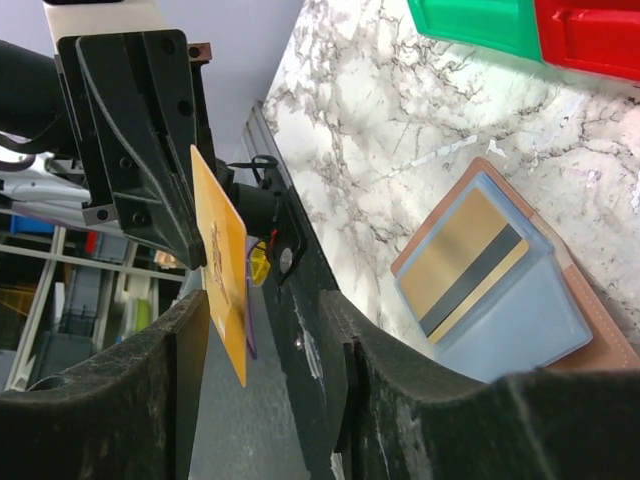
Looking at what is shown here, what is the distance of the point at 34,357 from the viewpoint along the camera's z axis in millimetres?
1992

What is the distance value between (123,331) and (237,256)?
8.256 feet

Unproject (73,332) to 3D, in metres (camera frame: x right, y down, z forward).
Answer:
(-1.310, 0.492, 2.187)

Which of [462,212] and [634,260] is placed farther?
[462,212]

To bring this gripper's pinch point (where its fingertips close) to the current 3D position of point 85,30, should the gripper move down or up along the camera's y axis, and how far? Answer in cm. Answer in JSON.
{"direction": "up", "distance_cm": 12.3}

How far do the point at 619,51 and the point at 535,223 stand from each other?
87mm

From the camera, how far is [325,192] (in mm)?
461

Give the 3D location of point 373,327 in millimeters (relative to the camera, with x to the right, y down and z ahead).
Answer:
(13, 21, 106)

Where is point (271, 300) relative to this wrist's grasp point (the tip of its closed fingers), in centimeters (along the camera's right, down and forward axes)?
(-4.1, 5.4, 37.6)

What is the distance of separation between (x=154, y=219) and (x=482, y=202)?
18.3 centimetres

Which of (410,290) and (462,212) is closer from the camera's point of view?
(462,212)

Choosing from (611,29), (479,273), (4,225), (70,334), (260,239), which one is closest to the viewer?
(611,29)

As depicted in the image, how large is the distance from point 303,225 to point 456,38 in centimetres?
26.3

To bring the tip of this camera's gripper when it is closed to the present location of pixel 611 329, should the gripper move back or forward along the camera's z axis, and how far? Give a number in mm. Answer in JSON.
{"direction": "forward", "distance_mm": 35}

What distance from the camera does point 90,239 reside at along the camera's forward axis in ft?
8.197

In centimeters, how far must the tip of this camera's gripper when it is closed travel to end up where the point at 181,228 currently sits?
5.5

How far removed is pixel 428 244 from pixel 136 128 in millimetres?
190

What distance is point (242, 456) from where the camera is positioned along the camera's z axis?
0.512 meters

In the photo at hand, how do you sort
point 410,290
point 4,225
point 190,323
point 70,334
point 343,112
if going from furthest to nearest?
1. point 4,225
2. point 70,334
3. point 343,112
4. point 410,290
5. point 190,323

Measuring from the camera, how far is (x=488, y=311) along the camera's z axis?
0.240 meters

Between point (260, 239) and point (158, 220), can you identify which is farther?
point (260, 239)

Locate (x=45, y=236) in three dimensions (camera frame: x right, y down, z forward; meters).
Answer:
(-1.643, -0.022, 2.453)

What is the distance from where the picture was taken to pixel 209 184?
0.475ft

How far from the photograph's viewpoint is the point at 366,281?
365 millimetres

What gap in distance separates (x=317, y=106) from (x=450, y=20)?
0.863 ft

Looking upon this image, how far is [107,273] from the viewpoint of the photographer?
8.268 ft

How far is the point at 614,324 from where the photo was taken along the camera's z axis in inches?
7.23
